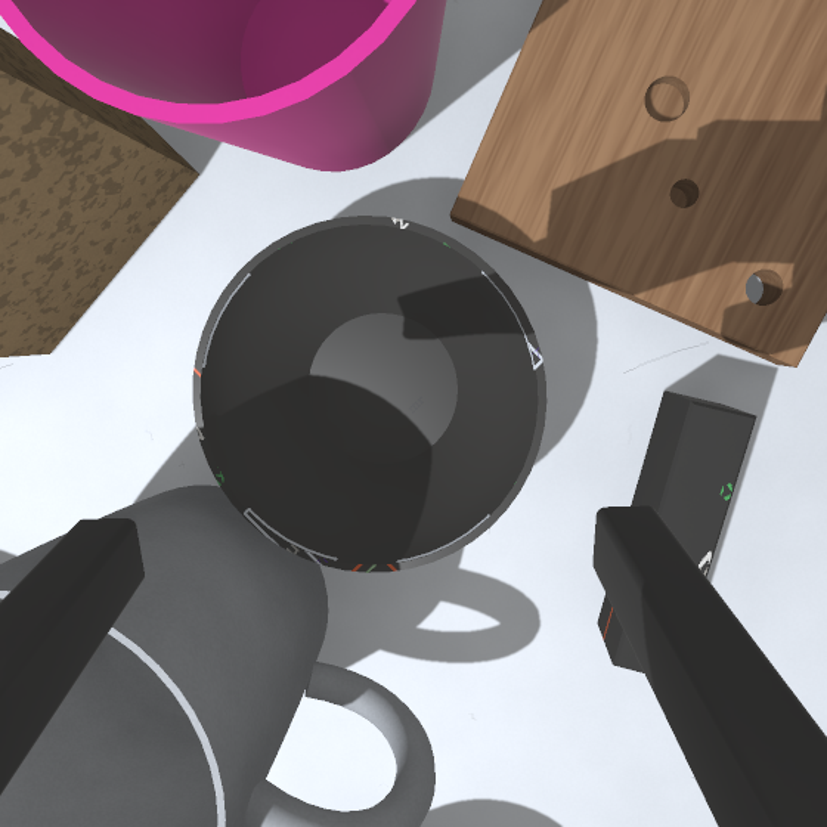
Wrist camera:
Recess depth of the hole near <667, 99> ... 0.2 in
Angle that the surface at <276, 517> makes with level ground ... 63°
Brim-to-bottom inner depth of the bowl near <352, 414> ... 1.1 in
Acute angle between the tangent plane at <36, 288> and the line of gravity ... 0°
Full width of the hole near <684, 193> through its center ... 0.3 in
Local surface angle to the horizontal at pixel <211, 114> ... 0°
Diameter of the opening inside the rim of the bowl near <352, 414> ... 3.4 in
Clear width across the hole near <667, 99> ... 0.4 in
